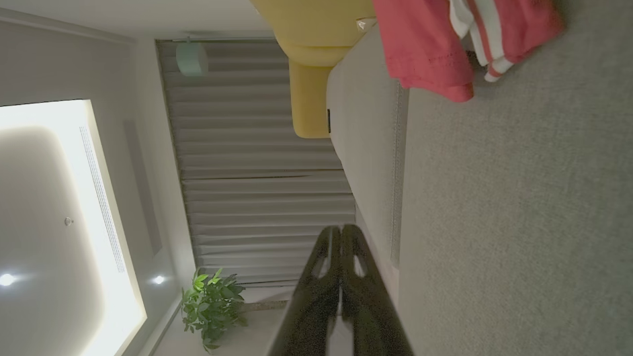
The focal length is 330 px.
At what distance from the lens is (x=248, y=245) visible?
4221mm

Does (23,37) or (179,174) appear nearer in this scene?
(23,37)

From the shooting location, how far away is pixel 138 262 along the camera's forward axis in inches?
140.72

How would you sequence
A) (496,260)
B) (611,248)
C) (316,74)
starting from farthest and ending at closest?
(316,74), (496,260), (611,248)

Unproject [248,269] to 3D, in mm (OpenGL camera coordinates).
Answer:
(-880, -1200, -4291)

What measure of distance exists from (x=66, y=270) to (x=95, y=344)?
0.744 m

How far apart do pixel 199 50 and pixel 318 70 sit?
121.1 cm

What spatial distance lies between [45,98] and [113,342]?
7.023 ft

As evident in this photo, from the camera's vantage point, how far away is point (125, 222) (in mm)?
3389

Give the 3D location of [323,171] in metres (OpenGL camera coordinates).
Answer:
(0.089, 0.073, -4.039)

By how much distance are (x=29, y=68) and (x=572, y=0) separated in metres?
3.116

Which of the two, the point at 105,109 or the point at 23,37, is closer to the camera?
the point at 23,37

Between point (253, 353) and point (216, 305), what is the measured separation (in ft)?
2.127

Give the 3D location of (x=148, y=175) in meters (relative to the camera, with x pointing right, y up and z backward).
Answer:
(-1.919, 0.019, -3.916)

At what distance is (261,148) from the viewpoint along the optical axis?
396.6cm

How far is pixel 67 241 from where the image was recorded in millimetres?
2603

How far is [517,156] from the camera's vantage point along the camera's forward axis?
0.172 meters

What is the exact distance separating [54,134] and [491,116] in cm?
313.9

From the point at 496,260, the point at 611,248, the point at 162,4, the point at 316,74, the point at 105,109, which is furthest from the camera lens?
the point at 105,109

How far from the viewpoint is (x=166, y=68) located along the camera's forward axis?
376.8 centimetres

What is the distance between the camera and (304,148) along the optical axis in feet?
13.036

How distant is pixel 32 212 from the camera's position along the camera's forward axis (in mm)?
2311

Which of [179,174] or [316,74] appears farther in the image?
[179,174]
